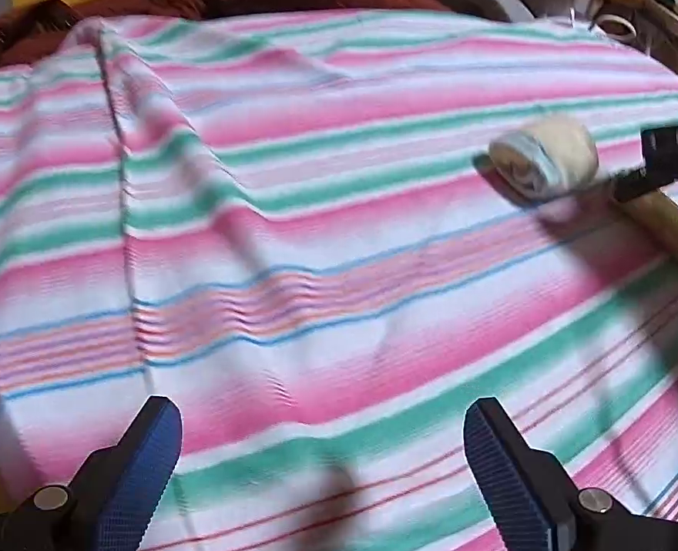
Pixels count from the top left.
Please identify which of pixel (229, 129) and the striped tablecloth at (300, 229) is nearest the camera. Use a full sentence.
Depth-wise, of pixel (229, 129) and the striped tablecloth at (300, 229), the nearer is the striped tablecloth at (300, 229).
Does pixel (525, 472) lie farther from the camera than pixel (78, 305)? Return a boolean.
False
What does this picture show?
It shows a robot gripper above a colourful striped cloth with a small cream-coloured roll lying on it.
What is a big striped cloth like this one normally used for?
Covering a table or bed
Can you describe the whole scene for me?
A cloth with pink, green, white and blue stripes is spread out over most of the view, with some creases and folds in it. A small rolled-up cream bundle with a pale blue part lies on it towards the right, next to a black object at the edge. Two dark gripper fingers reach in from the bottom.
